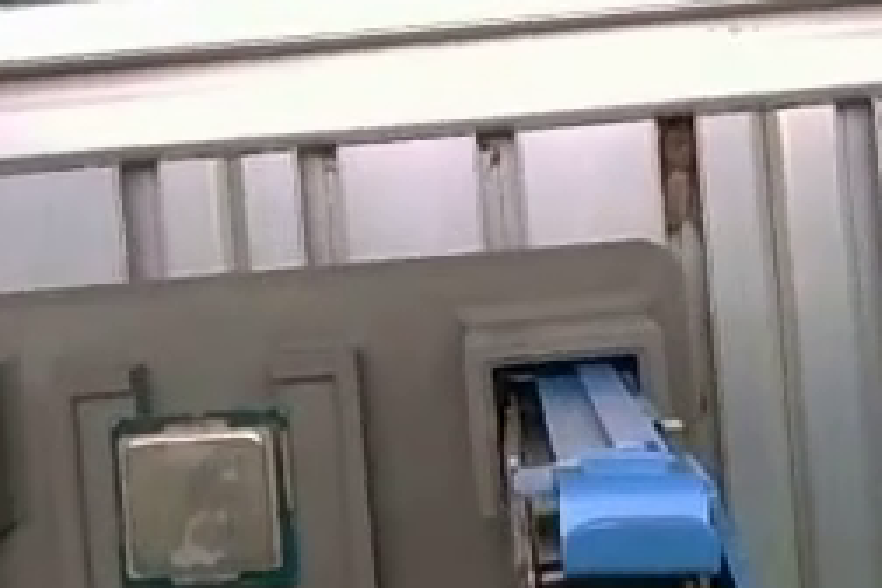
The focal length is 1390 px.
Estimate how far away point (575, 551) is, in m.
0.15
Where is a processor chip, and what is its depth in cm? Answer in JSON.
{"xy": [201, 477], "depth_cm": 28.6}
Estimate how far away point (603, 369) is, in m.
0.26
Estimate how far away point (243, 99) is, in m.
0.31
